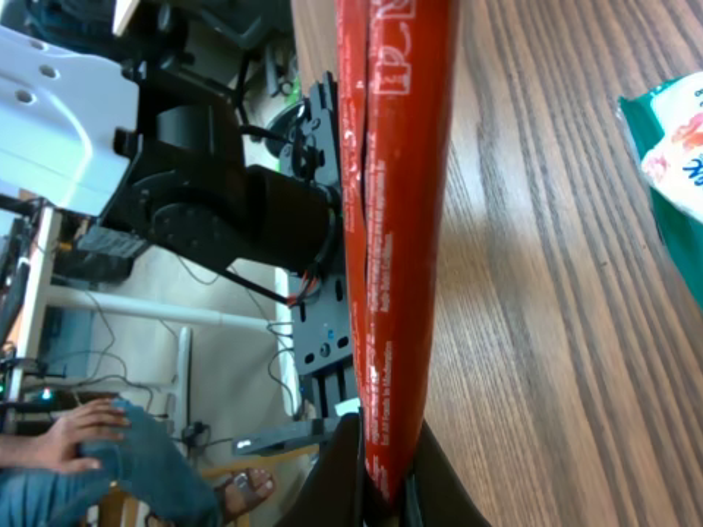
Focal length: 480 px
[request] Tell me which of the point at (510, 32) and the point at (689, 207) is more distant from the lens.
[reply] The point at (510, 32)
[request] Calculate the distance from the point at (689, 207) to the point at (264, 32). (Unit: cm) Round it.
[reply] 202 cm
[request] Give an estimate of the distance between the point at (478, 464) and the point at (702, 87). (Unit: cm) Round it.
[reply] 20 cm
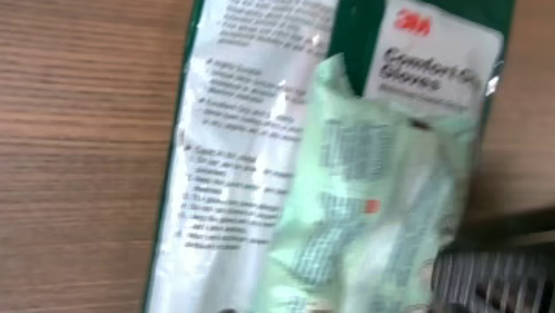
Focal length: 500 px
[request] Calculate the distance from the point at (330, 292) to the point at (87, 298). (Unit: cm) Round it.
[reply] 10 cm
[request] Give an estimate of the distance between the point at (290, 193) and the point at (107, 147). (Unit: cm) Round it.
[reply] 7 cm
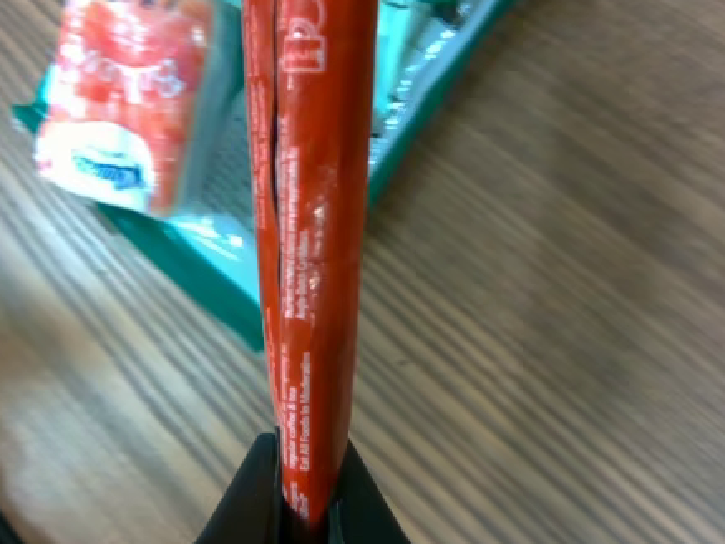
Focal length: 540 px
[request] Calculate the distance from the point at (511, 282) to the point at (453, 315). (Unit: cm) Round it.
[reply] 2 cm
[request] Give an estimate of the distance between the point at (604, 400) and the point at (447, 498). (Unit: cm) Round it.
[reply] 6 cm
